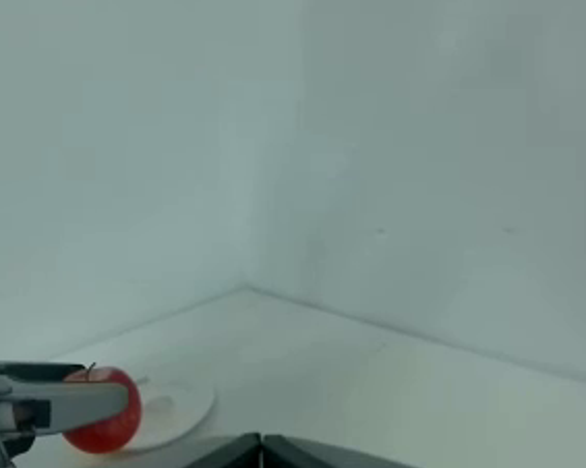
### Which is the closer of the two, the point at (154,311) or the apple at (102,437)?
the apple at (102,437)

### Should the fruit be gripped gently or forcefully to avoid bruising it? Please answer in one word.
Gently

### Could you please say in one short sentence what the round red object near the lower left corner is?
It is a red apple with a stem.

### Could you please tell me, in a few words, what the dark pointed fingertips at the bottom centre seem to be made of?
Black plastic or rubber

